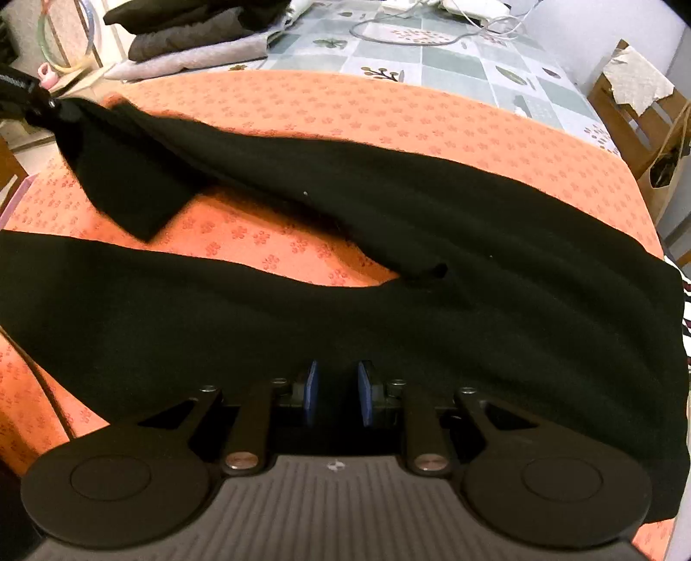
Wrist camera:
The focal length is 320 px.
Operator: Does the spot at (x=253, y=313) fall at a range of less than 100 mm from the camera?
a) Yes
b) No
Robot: b) No
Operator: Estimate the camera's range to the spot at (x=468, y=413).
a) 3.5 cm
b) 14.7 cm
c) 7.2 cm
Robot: c) 7.2 cm
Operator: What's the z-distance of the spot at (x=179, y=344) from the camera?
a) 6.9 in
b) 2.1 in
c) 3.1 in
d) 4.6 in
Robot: a) 6.9 in
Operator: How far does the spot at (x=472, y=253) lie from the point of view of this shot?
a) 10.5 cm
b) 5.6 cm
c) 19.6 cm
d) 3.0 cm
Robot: c) 19.6 cm
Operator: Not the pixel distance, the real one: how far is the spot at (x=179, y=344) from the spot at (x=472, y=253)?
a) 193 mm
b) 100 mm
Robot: a) 193 mm
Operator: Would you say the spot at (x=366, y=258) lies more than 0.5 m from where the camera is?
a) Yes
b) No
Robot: b) No
